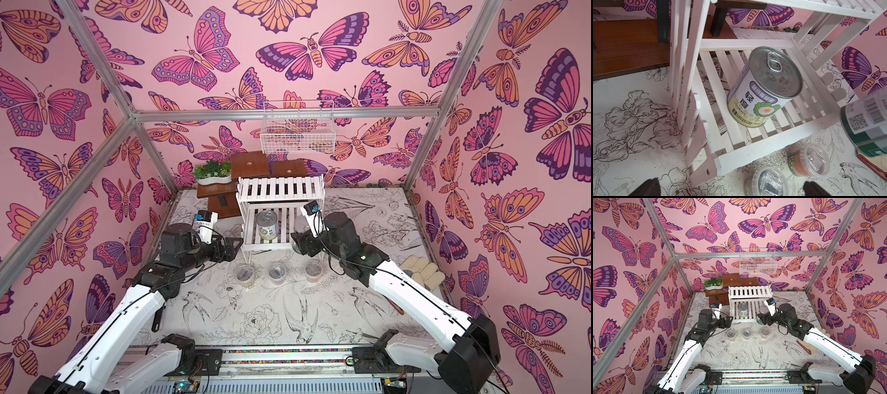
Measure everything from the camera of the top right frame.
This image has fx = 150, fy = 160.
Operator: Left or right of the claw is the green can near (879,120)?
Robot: Right
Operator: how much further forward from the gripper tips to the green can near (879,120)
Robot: 0.086 meters
